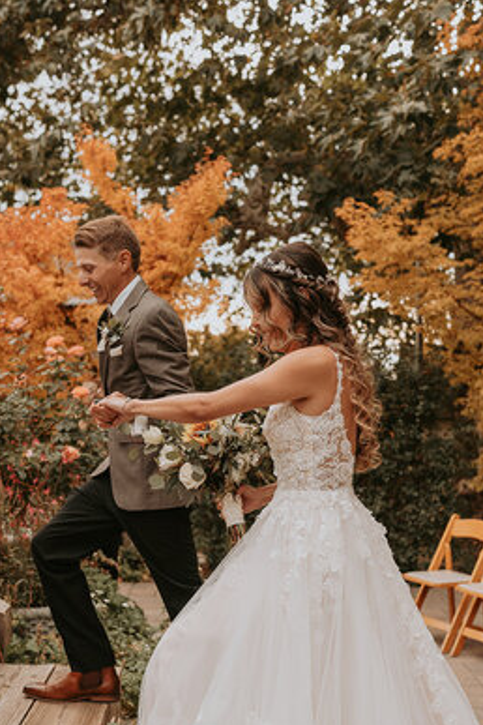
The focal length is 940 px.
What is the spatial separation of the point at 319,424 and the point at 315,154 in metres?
8.38

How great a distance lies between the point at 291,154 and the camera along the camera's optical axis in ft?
38.7

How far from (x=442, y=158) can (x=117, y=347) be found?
244 inches

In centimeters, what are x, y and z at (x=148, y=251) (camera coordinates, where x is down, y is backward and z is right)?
(-111, -965, -94)

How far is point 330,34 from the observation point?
11.5 metres

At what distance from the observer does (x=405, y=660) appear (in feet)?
9.60

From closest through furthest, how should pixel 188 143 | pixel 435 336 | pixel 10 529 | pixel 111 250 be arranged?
pixel 111 250 → pixel 10 529 → pixel 435 336 → pixel 188 143

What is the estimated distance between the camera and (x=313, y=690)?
2.76 metres

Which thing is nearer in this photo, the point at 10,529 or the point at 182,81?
the point at 10,529

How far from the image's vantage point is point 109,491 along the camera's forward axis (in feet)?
11.9

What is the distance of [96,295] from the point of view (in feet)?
12.3

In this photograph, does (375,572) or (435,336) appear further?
(435,336)

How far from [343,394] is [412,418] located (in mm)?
7371

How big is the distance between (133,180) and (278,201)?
2141 millimetres

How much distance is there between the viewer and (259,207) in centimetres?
1172

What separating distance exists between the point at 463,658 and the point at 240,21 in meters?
8.76

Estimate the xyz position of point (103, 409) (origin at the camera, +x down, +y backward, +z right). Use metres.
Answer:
(0.15, -3.08, -0.45)

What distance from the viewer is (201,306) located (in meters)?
9.78

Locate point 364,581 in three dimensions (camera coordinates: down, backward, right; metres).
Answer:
(0.71, -2.99, 0.40)

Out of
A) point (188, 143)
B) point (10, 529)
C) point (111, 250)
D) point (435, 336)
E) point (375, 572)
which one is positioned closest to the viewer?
point (375, 572)

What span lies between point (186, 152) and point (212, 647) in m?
9.42

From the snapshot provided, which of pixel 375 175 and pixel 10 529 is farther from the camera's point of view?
pixel 375 175

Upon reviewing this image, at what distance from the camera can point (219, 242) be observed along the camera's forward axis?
38.0 feet
